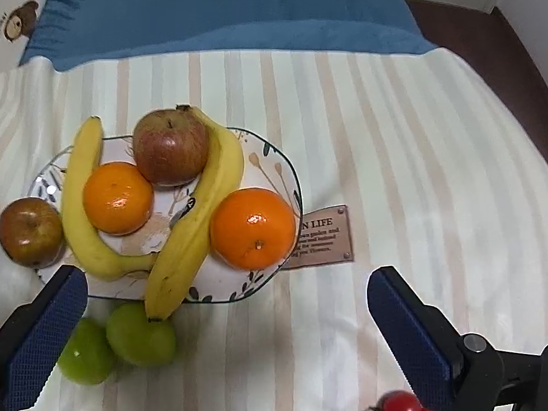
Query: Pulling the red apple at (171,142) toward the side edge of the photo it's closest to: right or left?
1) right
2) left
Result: 2
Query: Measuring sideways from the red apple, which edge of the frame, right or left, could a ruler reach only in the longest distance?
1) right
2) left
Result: 1
